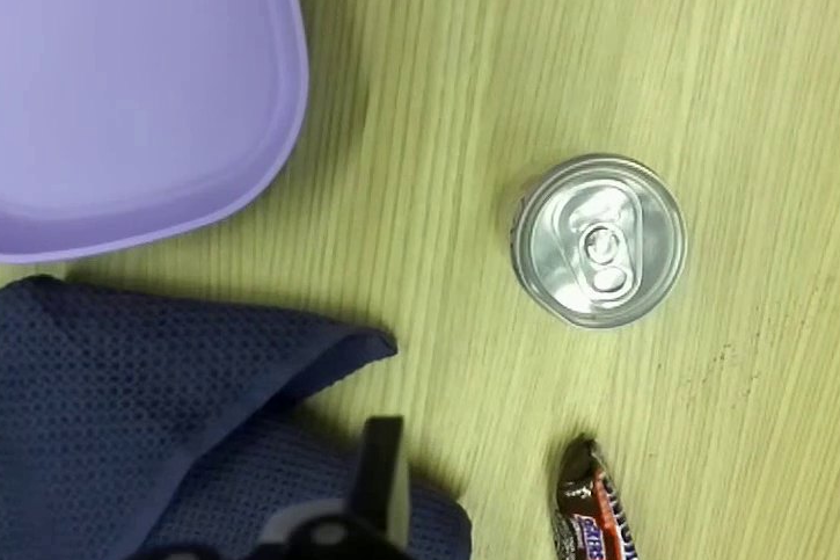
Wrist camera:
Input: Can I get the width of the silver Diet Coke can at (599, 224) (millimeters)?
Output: 52 millimeters
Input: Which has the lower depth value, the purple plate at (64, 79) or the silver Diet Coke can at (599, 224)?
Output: the silver Diet Coke can
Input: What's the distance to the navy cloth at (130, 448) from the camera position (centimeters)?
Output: 34.3 centimeters
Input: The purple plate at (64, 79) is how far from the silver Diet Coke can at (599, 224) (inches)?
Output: 9.3 inches
